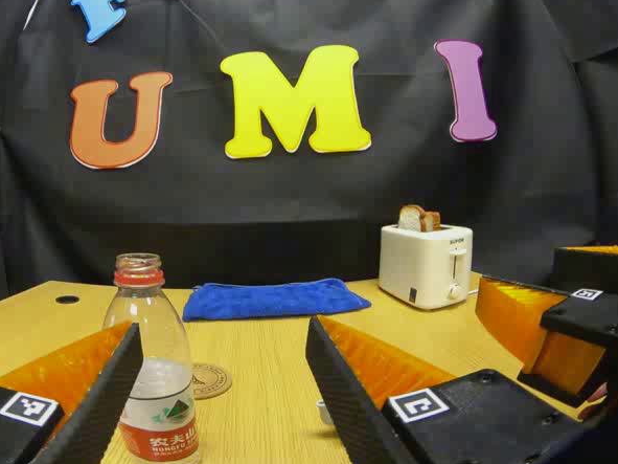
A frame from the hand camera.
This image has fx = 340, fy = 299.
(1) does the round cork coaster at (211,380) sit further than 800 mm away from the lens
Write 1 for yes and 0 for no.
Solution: 0
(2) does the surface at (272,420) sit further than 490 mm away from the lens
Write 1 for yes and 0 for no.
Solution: 0
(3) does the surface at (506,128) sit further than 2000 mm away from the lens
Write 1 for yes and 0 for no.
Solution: 0
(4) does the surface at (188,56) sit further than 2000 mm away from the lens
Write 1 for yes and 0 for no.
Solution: 0
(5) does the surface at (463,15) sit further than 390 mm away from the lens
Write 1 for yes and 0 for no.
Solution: 1
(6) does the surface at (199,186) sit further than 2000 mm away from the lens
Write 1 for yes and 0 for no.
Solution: 0
